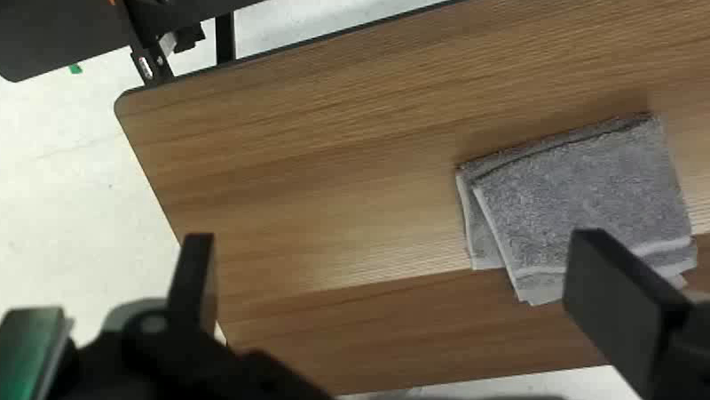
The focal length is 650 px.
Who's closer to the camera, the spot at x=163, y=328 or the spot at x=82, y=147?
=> the spot at x=163, y=328
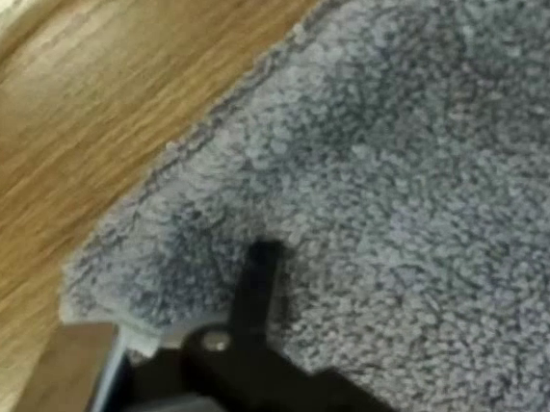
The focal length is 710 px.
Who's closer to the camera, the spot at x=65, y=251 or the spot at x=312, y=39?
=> the spot at x=312, y=39
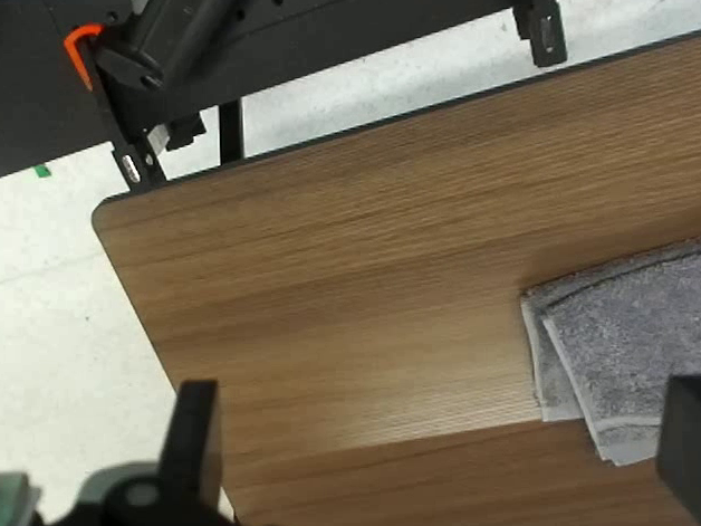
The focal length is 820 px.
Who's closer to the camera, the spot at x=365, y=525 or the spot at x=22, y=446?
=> the spot at x=365, y=525
